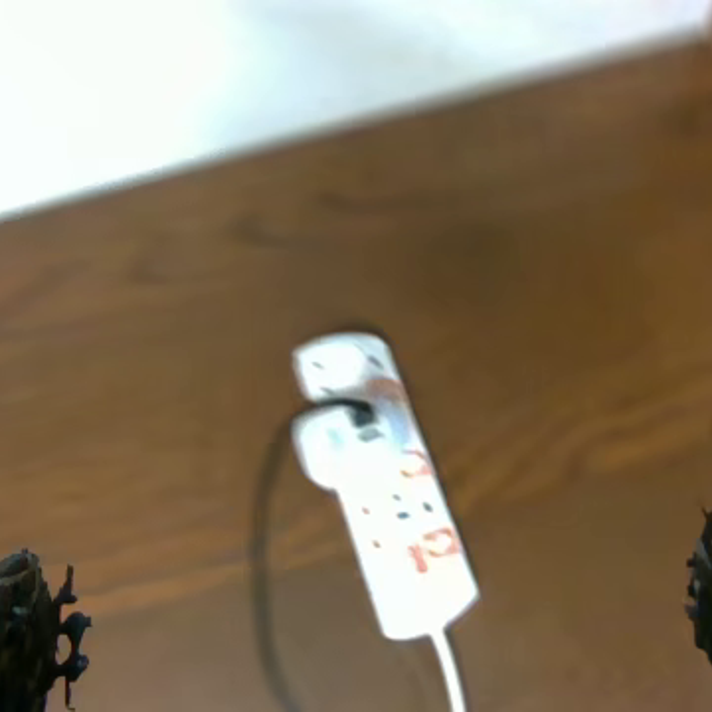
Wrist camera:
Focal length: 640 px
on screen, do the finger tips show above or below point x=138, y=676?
Above.
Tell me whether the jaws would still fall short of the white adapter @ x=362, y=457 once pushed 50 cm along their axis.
No.
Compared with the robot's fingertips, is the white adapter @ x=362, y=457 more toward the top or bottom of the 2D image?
Top.
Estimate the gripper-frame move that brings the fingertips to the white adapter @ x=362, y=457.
Right by 0.9 cm, down by 15.7 cm, forward by 26.9 cm.
